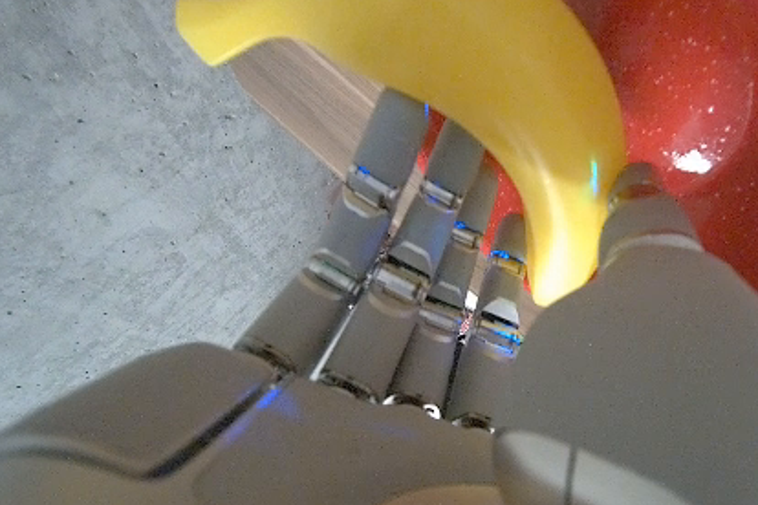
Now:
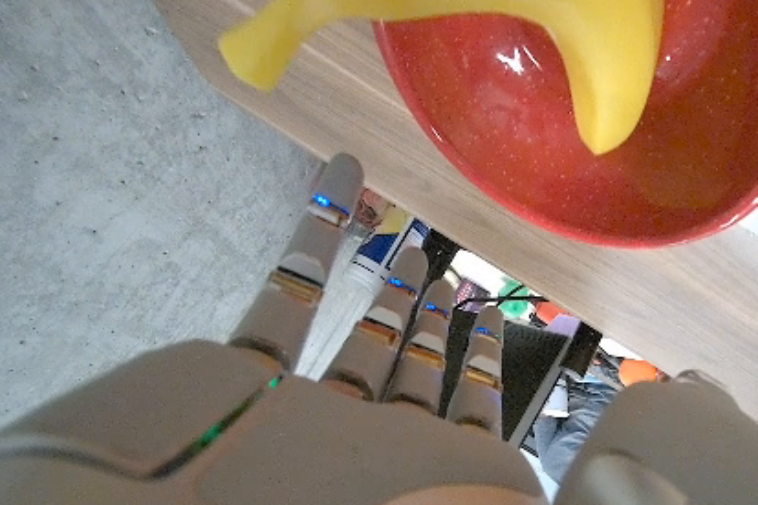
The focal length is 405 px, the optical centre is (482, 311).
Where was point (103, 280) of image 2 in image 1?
[104, 262]
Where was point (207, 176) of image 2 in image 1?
[228, 175]
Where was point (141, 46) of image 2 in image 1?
[182, 45]
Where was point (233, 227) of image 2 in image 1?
[246, 227]
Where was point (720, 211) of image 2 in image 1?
moved
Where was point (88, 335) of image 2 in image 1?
[80, 314]
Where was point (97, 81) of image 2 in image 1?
[132, 72]
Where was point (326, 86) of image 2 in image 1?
[355, 116]
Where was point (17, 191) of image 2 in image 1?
[31, 166]
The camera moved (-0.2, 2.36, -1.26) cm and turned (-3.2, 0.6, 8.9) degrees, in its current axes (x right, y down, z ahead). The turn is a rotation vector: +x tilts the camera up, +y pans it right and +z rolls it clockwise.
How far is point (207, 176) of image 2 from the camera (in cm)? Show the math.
Same point in image 1: (228, 175)
Lens distortion: small, but non-square pixels can throw off triangulation
Depth ~ 53.5 cm
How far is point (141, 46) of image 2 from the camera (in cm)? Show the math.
Same point in image 1: (182, 45)
Lens distortion: small, but non-square pixels can throw off triangulation
Depth ~ 38.2 cm
